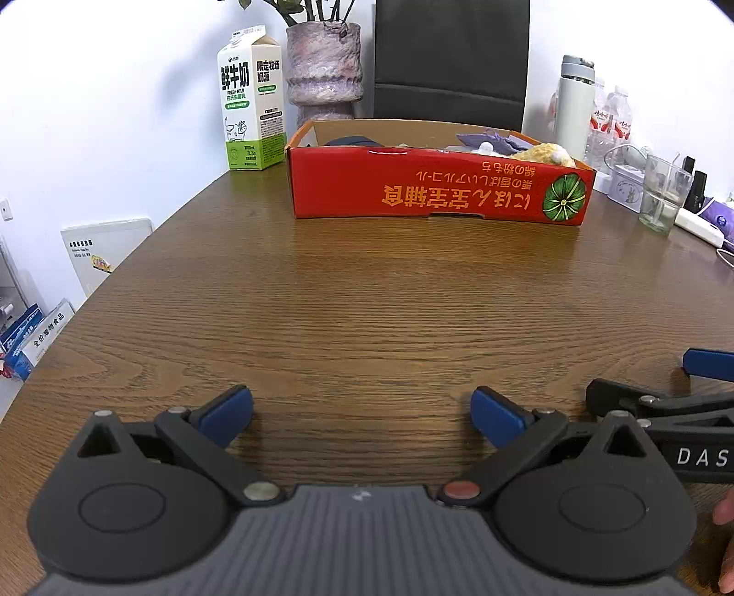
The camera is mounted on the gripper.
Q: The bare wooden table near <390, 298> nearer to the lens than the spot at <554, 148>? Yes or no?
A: yes
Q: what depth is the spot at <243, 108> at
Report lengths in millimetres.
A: 410 mm
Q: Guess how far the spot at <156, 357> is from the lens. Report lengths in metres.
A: 0.173 m
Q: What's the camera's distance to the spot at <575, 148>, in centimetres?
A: 44.6 cm
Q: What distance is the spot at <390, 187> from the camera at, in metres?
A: 0.296 m
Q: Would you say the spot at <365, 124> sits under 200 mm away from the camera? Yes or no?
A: no
